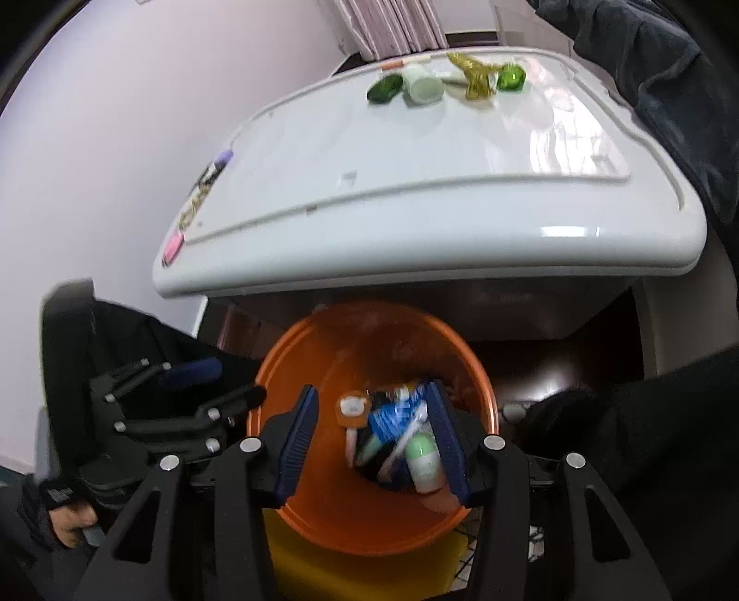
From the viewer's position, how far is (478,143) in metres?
0.198

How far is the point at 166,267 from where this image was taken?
30.5 cm

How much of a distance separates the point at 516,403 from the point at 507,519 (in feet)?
1.406

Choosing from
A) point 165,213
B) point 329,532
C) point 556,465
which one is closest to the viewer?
point 556,465

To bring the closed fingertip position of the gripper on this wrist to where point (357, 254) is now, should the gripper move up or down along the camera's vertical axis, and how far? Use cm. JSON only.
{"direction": "up", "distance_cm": 8.2}

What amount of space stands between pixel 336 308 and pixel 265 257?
0.288 feet

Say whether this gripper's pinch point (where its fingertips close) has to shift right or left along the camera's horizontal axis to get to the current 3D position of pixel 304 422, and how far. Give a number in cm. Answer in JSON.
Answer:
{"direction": "left", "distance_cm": 2.5}

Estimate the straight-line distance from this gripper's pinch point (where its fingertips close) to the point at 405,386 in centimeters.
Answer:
31.2

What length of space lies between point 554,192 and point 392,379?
1.162 feet

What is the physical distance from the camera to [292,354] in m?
0.297

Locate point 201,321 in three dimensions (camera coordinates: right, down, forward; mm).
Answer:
(-456, 2, 660)

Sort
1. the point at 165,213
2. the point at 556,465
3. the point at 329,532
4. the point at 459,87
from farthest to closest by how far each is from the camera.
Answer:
the point at 165,213
the point at 459,87
the point at 329,532
the point at 556,465

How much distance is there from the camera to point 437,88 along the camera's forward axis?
0.783ft

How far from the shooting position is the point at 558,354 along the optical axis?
41.1 cm

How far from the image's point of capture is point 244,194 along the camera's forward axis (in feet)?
0.975

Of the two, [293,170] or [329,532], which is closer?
[329,532]

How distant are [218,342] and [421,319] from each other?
672mm

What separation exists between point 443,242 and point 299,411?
132 mm

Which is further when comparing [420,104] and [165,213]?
[165,213]

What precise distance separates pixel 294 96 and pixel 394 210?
44.8cm

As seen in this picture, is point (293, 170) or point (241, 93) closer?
point (293, 170)

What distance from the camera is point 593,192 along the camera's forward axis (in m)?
0.144

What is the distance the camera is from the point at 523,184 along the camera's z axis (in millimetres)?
167

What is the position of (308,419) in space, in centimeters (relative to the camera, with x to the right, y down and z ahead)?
(-2.3, 3.6, 9.8)

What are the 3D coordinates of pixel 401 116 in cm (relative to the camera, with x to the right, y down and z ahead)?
(3.2, -22.6, 25.5)

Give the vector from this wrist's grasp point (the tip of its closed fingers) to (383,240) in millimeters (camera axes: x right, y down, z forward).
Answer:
(6, -91, 58)

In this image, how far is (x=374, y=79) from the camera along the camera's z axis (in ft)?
1.091
